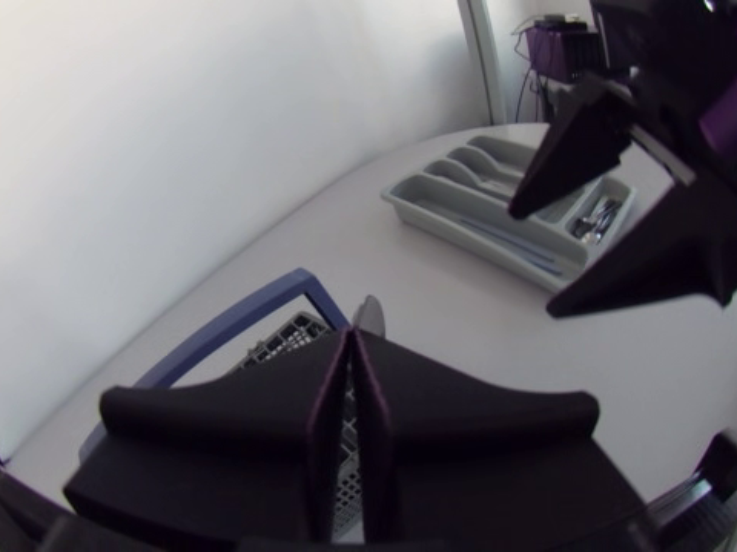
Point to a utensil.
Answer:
[367, 313]

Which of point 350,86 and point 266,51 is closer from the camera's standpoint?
point 266,51

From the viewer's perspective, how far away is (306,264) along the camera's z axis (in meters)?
0.592

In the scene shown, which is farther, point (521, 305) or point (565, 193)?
point (521, 305)

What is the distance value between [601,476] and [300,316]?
304mm

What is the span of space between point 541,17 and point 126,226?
4.851ft

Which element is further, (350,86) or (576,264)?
(350,86)

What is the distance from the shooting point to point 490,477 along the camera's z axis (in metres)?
0.038

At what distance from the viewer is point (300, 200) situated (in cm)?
77.4

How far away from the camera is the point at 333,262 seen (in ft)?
1.879

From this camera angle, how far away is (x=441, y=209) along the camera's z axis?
23.54 inches

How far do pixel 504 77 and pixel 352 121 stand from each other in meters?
0.795

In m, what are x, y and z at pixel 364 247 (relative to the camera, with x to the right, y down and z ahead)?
(-0.006, -0.047, 0.579)

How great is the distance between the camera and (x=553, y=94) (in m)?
1.025

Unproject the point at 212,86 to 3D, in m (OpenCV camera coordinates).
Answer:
(-0.291, -0.354, 0.536)

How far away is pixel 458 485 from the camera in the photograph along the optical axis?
0.038 metres

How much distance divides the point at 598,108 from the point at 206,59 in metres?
0.643

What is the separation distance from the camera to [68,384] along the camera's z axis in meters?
0.485
